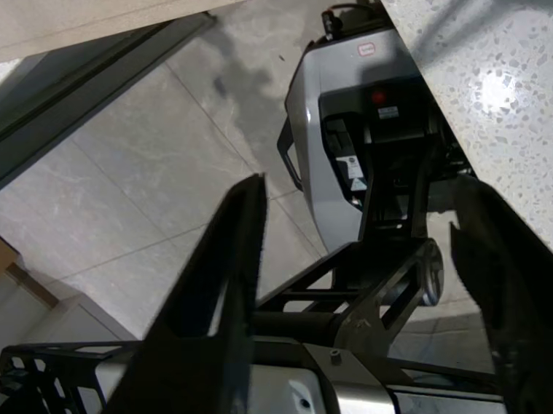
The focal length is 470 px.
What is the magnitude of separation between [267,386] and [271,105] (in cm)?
99.3

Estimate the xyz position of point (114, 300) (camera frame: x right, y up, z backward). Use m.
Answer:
(-0.798, -0.465, -2.423)

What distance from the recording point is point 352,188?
112.1 centimetres

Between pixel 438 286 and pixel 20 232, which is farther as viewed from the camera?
pixel 20 232

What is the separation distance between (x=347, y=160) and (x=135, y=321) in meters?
1.815

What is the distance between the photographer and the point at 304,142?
1.063 m

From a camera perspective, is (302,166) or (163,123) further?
(163,123)

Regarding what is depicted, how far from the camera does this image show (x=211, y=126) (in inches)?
57.40

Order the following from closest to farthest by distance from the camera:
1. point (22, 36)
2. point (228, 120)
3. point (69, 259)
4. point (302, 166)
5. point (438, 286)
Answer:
1. point (22, 36)
2. point (438, 286)
3. point (302, 166)
4. point (228, 120)
5. point (69, 259)

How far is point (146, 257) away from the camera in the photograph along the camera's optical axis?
6.753ft

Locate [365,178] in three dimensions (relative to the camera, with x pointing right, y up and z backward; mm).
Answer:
(208, 66, -1082)

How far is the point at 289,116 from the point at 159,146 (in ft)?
2.269

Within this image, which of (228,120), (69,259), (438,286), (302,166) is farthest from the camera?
(69,259)

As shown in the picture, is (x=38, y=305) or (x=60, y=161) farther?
(x=38, y=305)

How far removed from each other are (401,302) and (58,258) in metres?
2.105

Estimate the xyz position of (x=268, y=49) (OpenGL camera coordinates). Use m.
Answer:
(-0.018, 0.405, -1.217)

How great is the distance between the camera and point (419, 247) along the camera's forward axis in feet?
2.566

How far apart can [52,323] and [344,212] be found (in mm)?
1960

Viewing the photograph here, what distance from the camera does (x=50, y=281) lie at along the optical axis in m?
2.596

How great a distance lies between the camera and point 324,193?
3.693ft

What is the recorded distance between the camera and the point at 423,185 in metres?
0.926

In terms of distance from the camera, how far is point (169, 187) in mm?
1718

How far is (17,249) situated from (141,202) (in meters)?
1.064
